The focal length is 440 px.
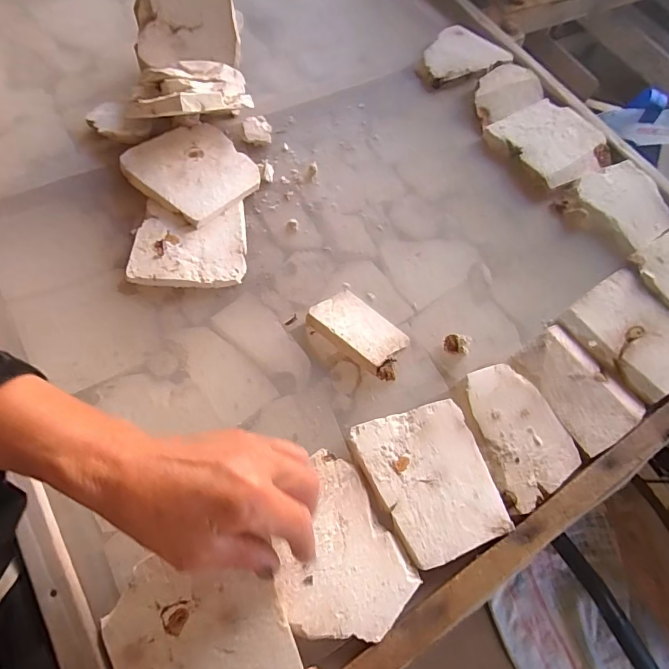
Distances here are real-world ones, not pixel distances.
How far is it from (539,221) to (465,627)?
0.949m

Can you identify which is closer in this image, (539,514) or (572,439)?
(539,514)

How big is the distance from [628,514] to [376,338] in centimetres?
118.3

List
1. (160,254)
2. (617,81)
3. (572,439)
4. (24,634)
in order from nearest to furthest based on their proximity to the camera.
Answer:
1. (24,634)
2. (572,439)
3. (160,254)
4. (617,81)

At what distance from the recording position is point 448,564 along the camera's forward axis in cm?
29.8

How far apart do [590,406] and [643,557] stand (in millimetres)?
1061

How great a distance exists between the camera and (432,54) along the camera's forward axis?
53.3cm

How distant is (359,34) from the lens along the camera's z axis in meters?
0.592

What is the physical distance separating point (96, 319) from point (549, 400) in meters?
0.407

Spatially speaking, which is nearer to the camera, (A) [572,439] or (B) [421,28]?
(A) [572,439]

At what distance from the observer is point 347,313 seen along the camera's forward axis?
38.1 cm

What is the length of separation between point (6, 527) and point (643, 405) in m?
0.460

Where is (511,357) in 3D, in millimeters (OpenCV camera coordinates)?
(157, 20, 388)

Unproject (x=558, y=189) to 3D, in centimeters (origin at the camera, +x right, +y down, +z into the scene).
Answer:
(23.9, -15.5, 46.7)

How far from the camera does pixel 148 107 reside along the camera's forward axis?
39.1cm

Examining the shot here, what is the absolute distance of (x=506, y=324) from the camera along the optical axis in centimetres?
44.5

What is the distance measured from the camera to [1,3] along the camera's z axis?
58.5 cm

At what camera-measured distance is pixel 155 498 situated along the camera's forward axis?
218 mm

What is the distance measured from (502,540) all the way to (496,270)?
27.8 centimetres

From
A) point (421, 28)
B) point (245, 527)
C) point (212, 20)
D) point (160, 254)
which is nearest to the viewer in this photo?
point (245, 527)

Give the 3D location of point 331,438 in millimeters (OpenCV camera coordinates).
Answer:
(-2, 91, 382)

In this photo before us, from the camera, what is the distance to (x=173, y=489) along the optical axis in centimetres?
21.9
